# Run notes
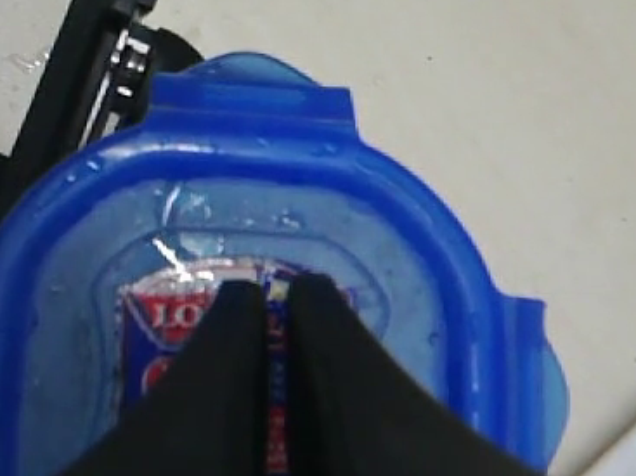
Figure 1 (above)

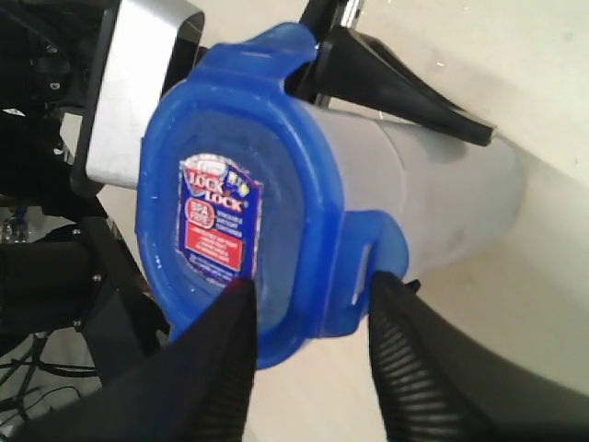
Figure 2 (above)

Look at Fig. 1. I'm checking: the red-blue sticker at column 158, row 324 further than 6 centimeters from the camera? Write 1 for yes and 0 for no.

1

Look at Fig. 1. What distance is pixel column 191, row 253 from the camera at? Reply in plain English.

The image puts pixel column 191, row 253 at a depth of 12.9 centimeters.

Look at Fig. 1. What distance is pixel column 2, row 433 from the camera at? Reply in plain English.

Along the camera's viewing axis, pixel column 2, row 433 is 12.3 centimeters out.

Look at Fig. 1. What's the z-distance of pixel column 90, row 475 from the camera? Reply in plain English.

Relative to the camera, pixel column 90, row 475 sits at a depth of 7.0 centimeters.

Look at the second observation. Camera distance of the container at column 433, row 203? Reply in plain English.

The range from the camera to the container at column 433, row 203 is 15.0 centimeters.

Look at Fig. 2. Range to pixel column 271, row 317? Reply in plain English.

The estimated depth of pixel column 271, row 317 from the camera is 11.6 centimeters.

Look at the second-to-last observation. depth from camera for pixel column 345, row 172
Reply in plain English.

Along the camera's viewing axis, pixel column 345, row 172 is 13.1 centimeters out.

